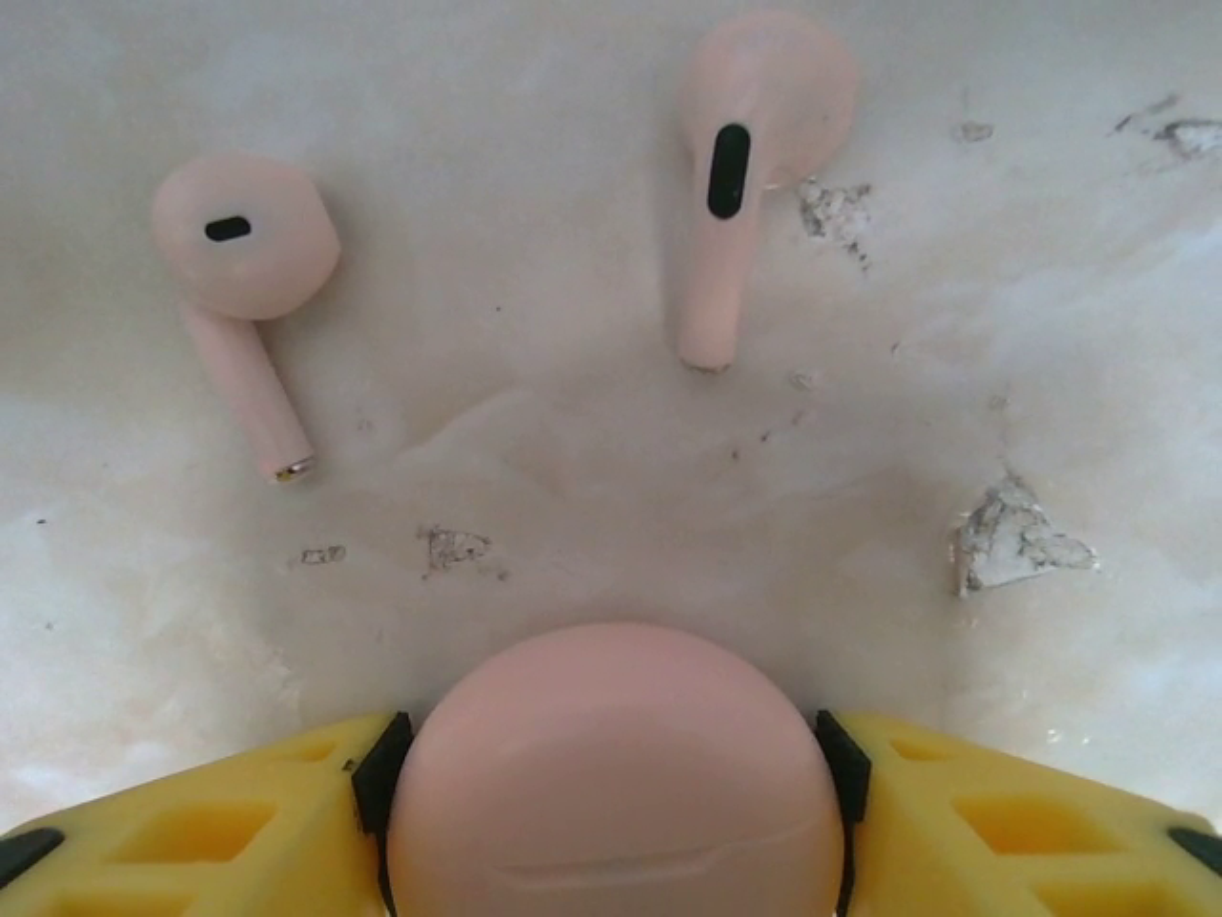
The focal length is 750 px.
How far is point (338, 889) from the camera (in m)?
0.072
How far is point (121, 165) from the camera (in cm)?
7.7
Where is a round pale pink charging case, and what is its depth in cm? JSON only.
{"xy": [613, 772], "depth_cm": 7.1}
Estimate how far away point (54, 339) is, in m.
0.082
